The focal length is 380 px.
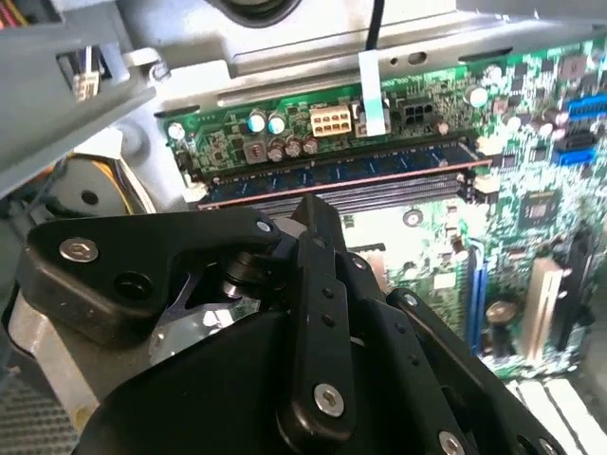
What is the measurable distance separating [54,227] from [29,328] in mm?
19

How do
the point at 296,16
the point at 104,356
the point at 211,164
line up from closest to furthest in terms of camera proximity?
the point at 104,356 → the point at 296,16 → the point at 211,164

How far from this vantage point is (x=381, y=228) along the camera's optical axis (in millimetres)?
224

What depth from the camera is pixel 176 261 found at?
0.09 m

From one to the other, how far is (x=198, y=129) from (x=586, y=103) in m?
0.19

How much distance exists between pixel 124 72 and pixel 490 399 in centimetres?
19.6

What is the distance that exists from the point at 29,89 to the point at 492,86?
0.19 m

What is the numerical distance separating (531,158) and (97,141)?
219mm

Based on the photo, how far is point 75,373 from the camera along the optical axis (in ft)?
0.20

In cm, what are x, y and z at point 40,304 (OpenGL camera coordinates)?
(-4.6, -1.4, -6.5)

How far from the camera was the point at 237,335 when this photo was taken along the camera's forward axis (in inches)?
3.01

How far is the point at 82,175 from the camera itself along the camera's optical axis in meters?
0.22

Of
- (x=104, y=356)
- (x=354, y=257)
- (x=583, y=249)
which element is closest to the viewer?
(x=104, y=356)

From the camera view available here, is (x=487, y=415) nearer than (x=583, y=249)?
Yes

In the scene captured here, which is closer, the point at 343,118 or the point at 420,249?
the point at 343,118

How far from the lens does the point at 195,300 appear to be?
0.332 feet

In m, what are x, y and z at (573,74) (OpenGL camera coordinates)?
(0.128, 0.072, -0.175)

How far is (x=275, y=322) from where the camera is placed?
3.33 inches

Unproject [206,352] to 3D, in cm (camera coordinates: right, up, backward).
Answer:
(-1.8, -2.3, -6.9)

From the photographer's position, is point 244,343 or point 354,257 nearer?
point 244,343

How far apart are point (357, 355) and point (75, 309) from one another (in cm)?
5.7

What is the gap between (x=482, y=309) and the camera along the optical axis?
9.67 inches

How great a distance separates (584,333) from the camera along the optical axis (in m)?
0.27
